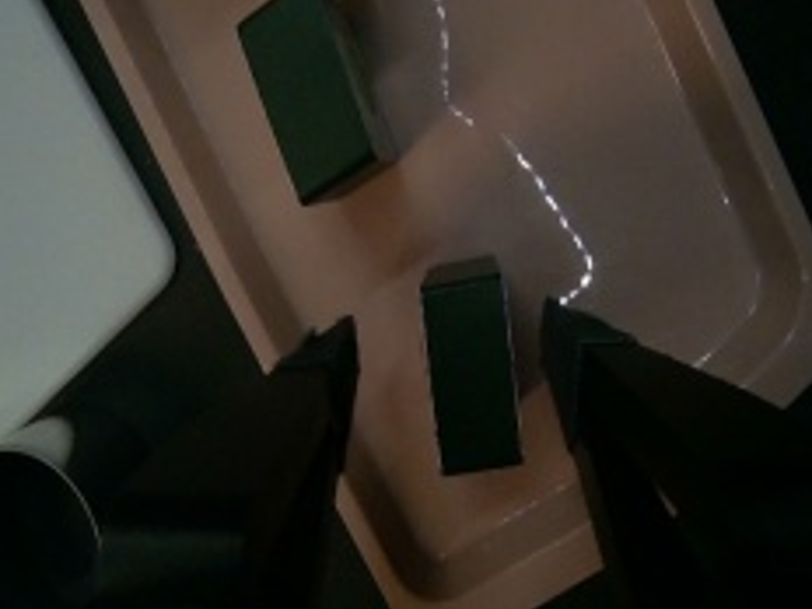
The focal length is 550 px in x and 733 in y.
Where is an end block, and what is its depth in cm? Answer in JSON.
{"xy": [470, 404], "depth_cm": 12.9}
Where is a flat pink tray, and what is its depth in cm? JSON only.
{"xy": [673, 106], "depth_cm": 15.9}
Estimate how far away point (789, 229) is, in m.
0.151
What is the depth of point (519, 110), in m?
0.162
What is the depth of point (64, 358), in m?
0.174
